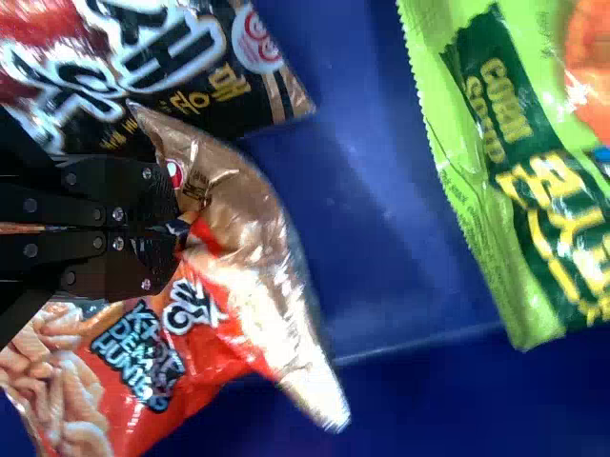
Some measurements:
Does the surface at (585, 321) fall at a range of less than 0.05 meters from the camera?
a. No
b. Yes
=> a
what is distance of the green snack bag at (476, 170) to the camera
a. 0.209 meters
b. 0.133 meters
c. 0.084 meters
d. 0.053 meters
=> b
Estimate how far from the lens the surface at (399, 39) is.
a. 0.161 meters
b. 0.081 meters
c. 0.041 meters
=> a
